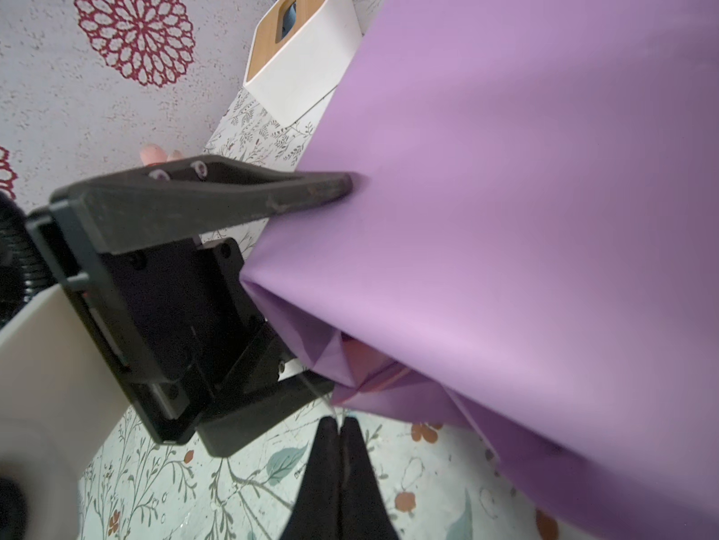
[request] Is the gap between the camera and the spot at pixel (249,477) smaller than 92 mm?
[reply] no
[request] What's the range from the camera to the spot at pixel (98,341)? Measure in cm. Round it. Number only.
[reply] 11
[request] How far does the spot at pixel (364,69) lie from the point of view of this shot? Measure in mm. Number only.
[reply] 131
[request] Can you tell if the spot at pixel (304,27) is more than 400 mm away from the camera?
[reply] no
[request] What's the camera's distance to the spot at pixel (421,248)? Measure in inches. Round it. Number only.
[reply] 3
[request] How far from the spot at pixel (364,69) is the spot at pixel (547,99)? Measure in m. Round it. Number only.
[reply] 0.08
